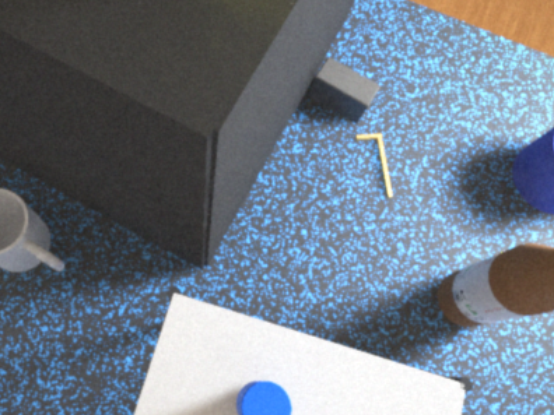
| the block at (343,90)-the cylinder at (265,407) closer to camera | the cylinder |
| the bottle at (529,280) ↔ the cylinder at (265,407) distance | 26.8cm |
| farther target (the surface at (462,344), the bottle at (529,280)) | the surface at (462,344) |
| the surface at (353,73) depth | 65.8cm |
